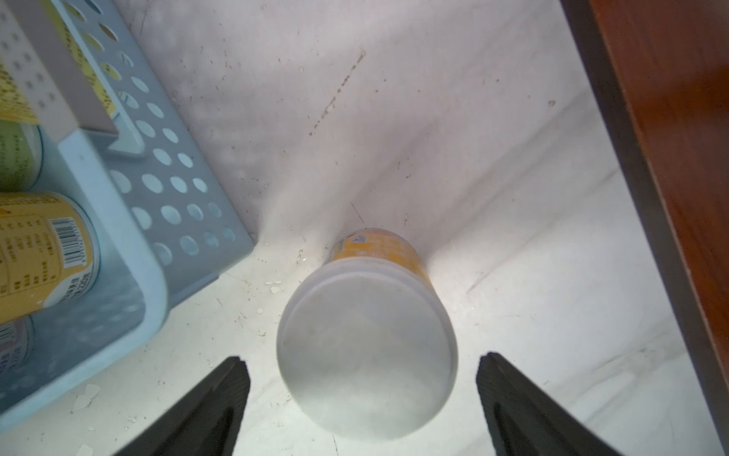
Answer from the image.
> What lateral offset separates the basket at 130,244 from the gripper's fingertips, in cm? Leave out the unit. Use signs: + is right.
-7.6
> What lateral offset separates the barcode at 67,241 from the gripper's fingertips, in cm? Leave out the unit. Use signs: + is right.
-19.0
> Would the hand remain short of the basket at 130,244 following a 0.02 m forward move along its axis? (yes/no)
No
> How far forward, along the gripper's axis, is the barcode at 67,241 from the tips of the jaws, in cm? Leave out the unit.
7.8
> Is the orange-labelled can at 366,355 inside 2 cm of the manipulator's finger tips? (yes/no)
Yes
